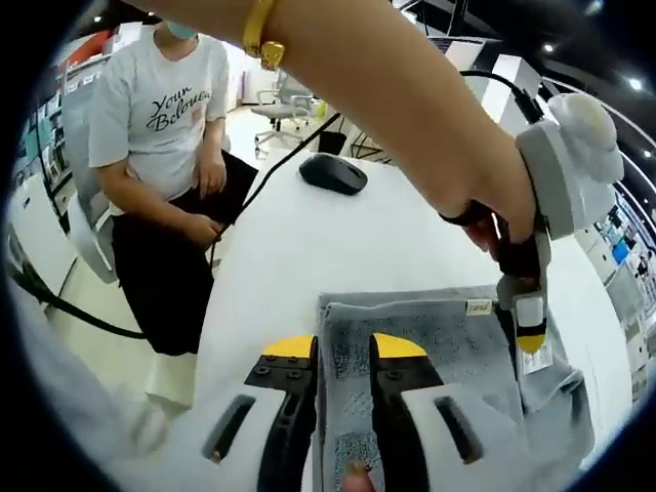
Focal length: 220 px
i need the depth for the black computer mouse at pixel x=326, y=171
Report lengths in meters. 0.288 m
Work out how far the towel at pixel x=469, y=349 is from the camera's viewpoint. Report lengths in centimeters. 15.3 cm
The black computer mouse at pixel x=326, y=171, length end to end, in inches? 3.9 in
